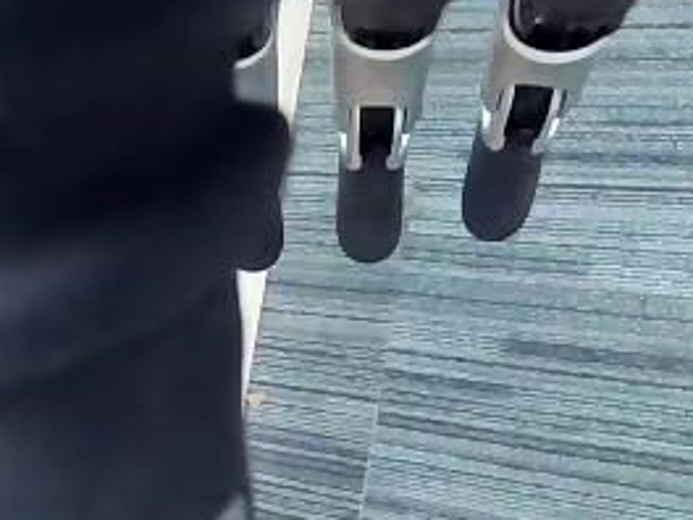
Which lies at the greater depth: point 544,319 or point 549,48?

Point 544,319.

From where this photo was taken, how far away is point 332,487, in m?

0.622 m.

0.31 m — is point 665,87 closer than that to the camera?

Nope.

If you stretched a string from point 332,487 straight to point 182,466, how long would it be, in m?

0.590 m.

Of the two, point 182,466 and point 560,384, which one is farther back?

Point 560,384.

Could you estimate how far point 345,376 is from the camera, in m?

0.642 m.

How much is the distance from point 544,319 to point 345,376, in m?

0.159 m.

